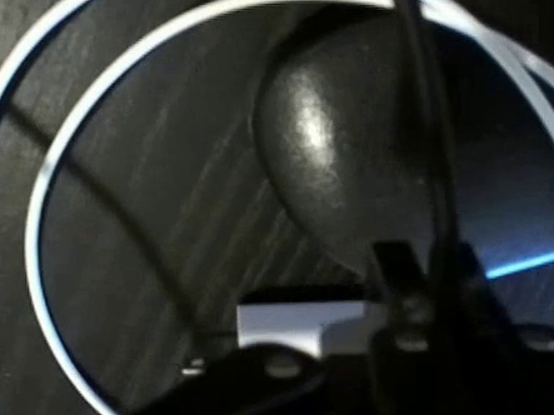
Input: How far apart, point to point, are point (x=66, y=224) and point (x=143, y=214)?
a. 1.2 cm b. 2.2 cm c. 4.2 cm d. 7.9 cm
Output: b
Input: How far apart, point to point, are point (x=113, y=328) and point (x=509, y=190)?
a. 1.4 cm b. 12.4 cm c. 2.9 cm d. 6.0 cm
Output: b
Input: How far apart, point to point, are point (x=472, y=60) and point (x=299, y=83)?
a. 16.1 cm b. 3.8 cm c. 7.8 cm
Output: b
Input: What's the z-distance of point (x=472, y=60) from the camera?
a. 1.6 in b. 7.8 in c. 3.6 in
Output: b
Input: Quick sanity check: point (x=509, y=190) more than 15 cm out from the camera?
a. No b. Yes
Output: b
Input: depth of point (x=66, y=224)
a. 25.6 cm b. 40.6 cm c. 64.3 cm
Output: a
